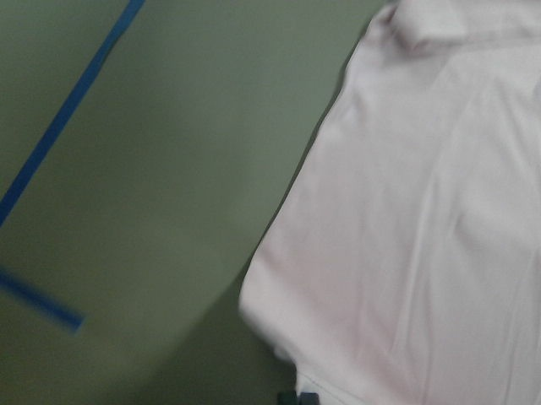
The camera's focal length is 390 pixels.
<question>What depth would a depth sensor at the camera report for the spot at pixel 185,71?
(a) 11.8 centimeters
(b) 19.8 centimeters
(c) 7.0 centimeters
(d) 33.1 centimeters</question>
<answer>d</answer>
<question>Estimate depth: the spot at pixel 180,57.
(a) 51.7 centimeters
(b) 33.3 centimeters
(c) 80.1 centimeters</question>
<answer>b</answer>
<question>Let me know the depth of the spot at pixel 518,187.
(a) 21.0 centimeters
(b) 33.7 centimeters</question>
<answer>b</answer>
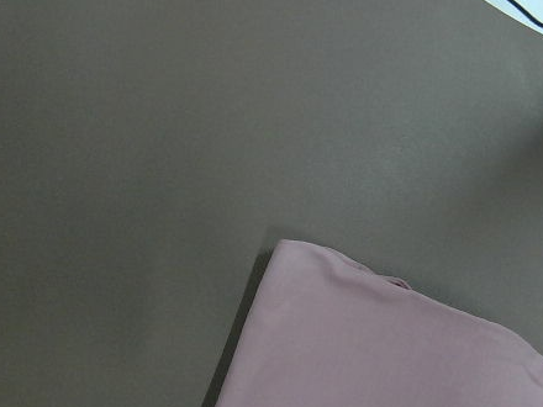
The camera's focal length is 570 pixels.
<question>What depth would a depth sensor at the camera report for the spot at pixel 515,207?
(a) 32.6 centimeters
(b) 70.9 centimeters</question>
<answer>a</answer>
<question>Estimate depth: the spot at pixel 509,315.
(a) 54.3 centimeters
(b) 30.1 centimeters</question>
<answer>b</answer>
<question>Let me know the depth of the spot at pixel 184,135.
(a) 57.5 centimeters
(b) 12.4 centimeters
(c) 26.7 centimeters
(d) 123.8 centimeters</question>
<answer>c</answer>
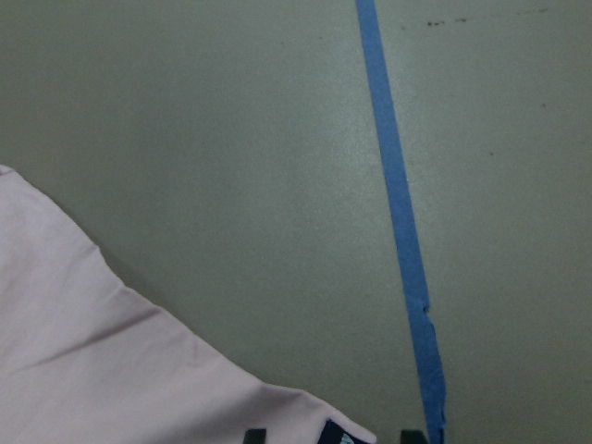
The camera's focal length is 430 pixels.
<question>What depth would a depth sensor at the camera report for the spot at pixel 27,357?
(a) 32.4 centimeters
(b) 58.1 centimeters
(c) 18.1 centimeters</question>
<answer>c</answer>
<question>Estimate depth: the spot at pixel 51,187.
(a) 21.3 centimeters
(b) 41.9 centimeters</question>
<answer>a</answer>
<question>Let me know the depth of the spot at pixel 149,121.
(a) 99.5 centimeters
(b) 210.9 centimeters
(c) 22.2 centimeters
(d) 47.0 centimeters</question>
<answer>c</answer>
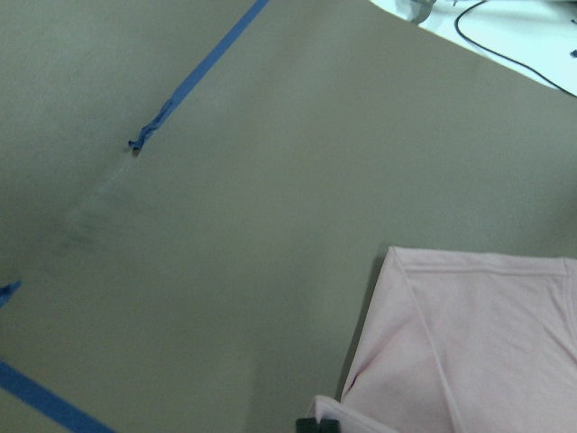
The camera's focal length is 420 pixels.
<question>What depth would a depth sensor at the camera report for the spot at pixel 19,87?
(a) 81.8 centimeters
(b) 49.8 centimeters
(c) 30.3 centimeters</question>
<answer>c</answer>
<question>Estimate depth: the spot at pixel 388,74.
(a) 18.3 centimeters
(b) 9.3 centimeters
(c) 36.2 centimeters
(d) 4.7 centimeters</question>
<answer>c</answer>
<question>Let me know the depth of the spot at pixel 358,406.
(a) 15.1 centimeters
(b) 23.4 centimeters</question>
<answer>b</answer>
